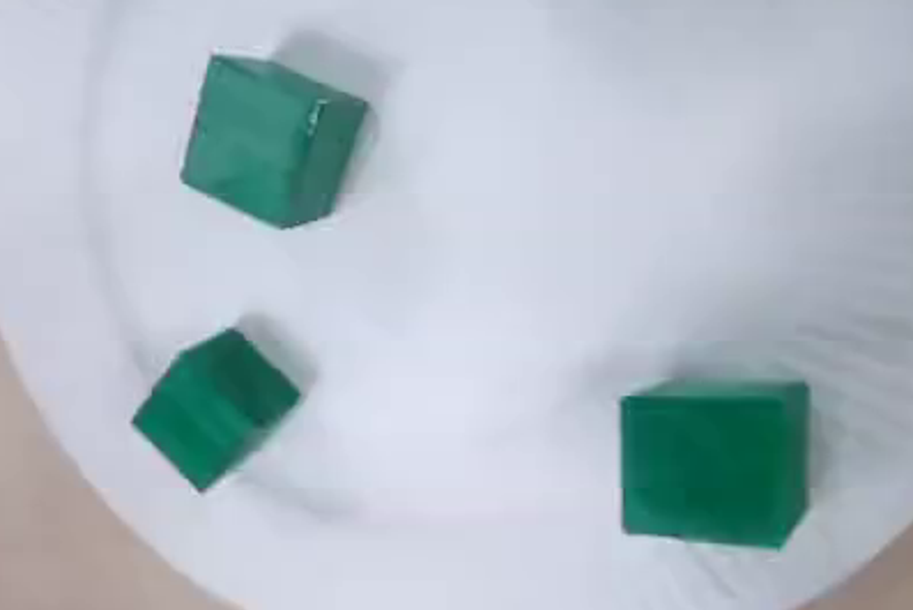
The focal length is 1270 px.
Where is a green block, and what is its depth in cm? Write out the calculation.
Pixel: (272, 143)
Edges: (245, 213), (293, 71)
Size in pixels = √((293 − 245)² + (213 − 71)²) = 150 px
Real size ≈ 2.3 cm
Depth = focal length × real size / size in pixels = 1270 × 2.3 / 150 = 19.5 cm
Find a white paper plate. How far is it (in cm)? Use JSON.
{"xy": [686, 150], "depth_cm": 17.3}
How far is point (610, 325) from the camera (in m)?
0.192
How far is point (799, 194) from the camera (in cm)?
16.5
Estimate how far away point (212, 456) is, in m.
0.218
